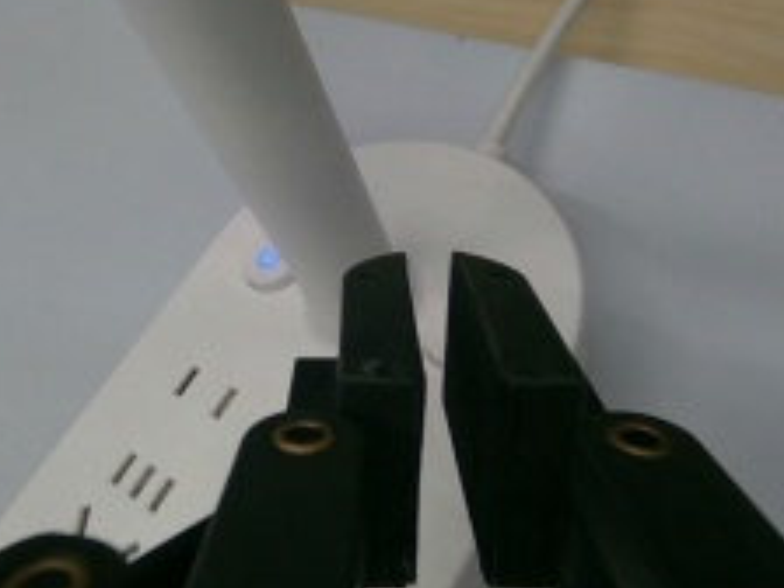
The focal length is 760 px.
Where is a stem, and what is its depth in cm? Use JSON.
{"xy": [211, 50], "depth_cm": 10.7}
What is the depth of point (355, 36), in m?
0.280
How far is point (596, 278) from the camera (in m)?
0.198
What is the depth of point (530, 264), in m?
0.172
